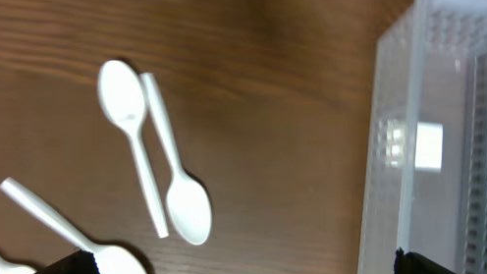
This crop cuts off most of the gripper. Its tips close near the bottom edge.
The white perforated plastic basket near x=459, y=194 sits 12.8 inches from the camera.
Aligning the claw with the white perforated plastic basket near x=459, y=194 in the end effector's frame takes 8.8 inches right and 4.2 inches down.
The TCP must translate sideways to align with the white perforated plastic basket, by 8.8 inches right.
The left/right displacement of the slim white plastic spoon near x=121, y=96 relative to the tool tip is 4.4 inches left.
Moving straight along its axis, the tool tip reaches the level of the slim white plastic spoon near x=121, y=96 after 8.5 inches.
